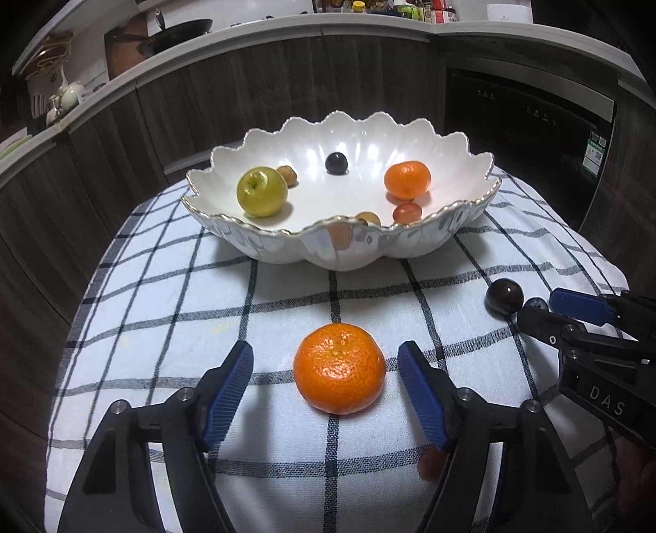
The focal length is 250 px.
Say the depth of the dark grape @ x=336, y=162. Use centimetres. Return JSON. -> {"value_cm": 27.7}
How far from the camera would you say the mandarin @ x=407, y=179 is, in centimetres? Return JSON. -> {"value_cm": 21.0}
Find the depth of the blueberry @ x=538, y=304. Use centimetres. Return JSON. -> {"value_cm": 12.6}
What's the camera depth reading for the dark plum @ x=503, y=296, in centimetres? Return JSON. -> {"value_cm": 13.4}
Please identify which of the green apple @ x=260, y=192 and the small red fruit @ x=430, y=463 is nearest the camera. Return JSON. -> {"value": "small red fruit"}
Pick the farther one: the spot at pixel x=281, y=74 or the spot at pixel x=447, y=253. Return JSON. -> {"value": "spot at pixel x=281, y=74"}
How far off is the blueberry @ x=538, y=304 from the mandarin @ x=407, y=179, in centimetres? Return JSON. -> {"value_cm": 15.4}
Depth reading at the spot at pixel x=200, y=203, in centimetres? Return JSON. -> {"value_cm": 18.0}
